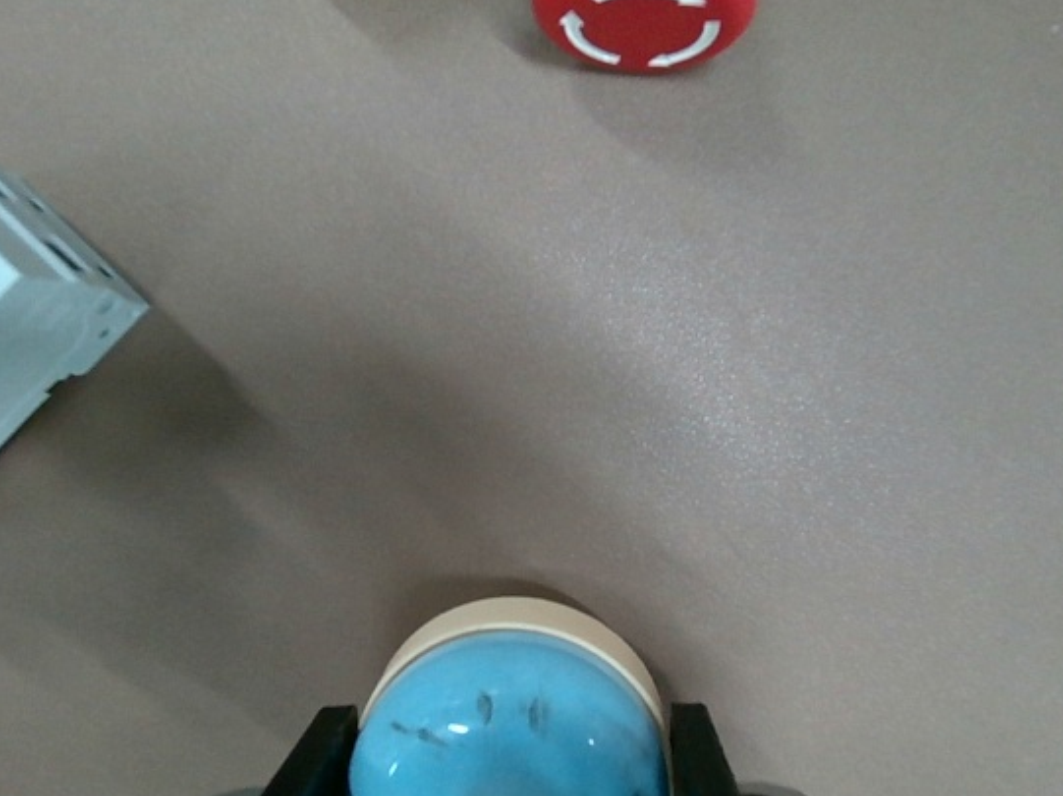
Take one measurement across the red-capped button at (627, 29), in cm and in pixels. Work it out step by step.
Physical size ≈ 3.6 cm
Endpoints: (543, 29), (745, 29)
Size in pixels = 745 − 543 = 202 px
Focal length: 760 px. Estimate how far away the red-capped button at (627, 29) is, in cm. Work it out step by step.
Distance from the camera = focal length × physical size / size in pixels = 760 × 3.6 / 202 = 13.5 cm
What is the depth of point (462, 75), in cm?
14.9
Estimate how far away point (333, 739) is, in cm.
14.0
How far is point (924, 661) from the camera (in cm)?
16.7
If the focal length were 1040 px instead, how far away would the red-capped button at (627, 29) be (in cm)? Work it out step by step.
Distance from the camera = focal length × physical size / size in pixels = 1040 × 3.6 / 202 = 18.5 cm
